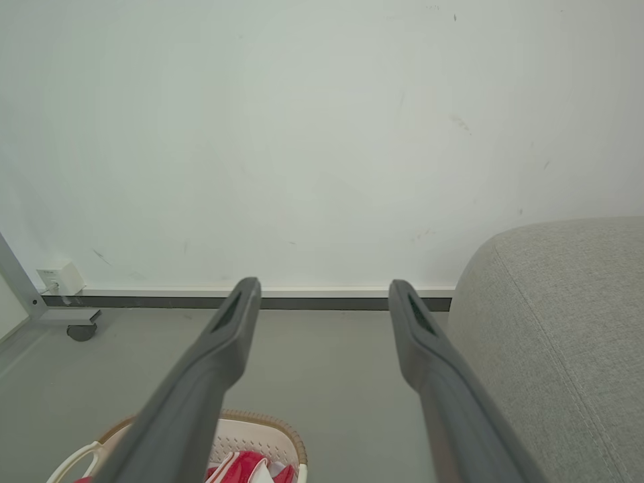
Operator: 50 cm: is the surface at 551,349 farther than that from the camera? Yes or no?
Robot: no
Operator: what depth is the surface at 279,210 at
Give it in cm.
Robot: 73.4 cm
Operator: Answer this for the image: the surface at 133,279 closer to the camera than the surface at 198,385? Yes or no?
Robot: no
